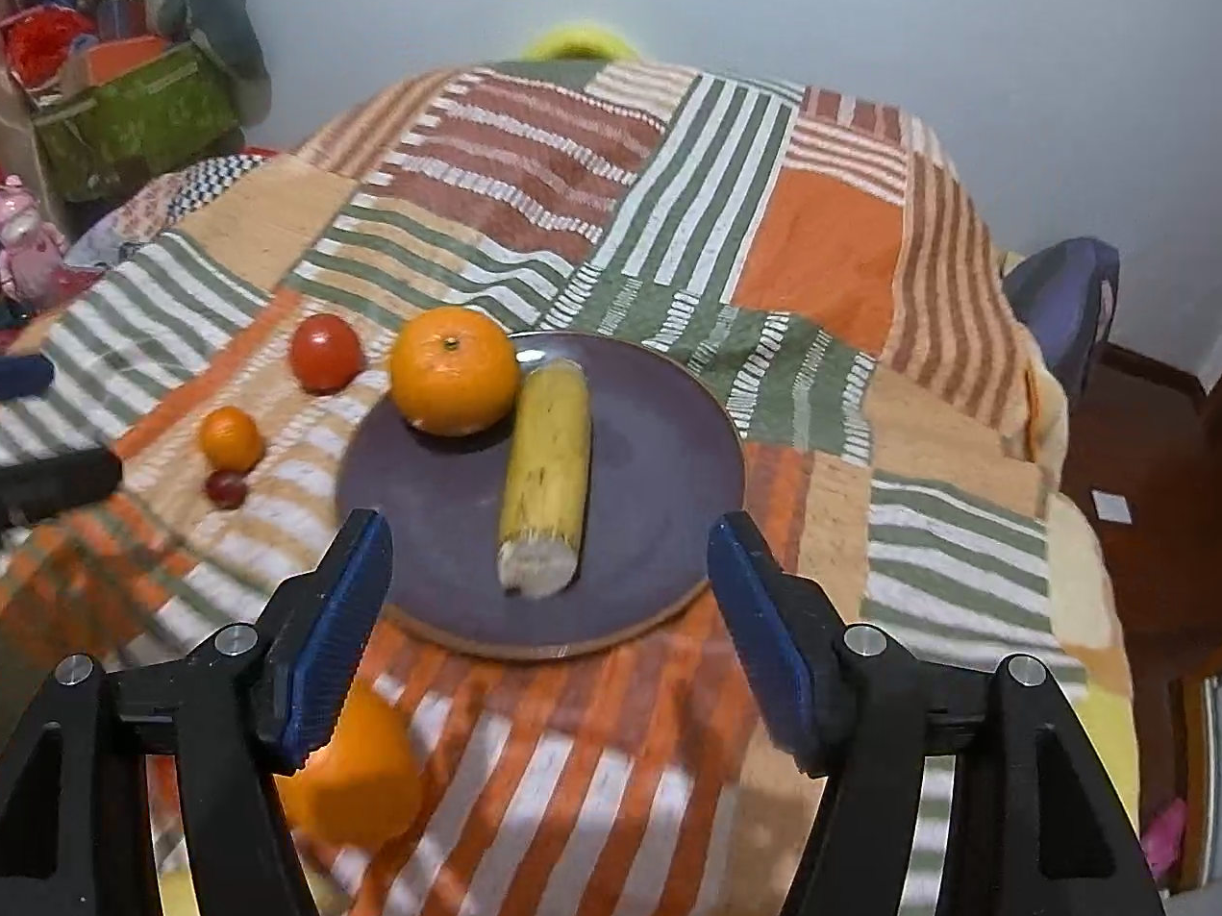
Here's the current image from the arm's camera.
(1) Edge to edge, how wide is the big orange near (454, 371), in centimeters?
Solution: 6.6 centimeters.
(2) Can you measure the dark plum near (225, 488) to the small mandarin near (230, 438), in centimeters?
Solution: 2.7 centimeters.
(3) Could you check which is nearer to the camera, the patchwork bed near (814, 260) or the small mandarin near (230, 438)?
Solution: The small mandarin.
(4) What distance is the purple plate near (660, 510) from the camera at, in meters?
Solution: 0.258 meters.
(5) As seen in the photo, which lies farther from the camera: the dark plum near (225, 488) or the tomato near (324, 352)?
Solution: The tomato.
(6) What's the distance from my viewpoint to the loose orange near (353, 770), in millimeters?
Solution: 138 millimeters.
